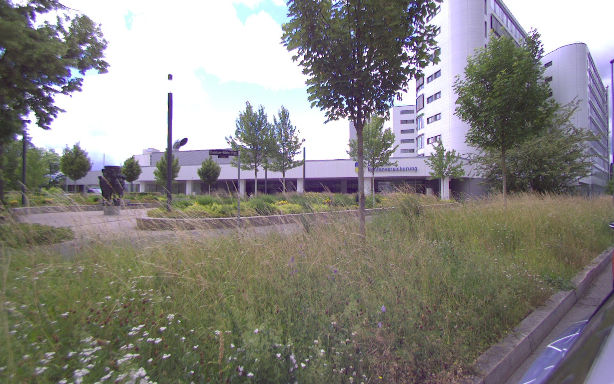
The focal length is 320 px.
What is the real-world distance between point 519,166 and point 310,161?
1168 inches

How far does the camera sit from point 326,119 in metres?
6.22

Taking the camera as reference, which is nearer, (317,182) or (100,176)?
(100,176)

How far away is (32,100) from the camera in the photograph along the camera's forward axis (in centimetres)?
1096

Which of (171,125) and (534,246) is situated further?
(171,125)

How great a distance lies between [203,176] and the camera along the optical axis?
42.2m

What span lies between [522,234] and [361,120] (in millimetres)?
4331

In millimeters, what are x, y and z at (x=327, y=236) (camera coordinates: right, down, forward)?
(530, 988, 6764)

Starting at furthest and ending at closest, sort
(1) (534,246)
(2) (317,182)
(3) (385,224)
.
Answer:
(2) (317,182) > (3) (385,224) > (1) (534,246)

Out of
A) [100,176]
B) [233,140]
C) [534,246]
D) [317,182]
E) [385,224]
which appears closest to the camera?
[534,246]

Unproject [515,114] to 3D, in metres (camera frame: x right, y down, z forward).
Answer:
(7.33, -2.44, 10.92)

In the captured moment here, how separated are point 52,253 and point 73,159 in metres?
31.0

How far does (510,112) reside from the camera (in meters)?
10.6

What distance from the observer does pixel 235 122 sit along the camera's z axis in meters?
21.6

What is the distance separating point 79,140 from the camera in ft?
103

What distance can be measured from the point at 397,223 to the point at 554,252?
3.07m

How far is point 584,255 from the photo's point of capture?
6471mm

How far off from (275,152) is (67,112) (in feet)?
43.8

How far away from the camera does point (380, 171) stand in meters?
42.3

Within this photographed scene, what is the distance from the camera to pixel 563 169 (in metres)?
16.5

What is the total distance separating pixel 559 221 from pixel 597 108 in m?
90.7

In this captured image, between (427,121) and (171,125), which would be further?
(427,121)

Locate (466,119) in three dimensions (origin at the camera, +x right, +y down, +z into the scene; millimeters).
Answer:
(6480, -2601, 12553)
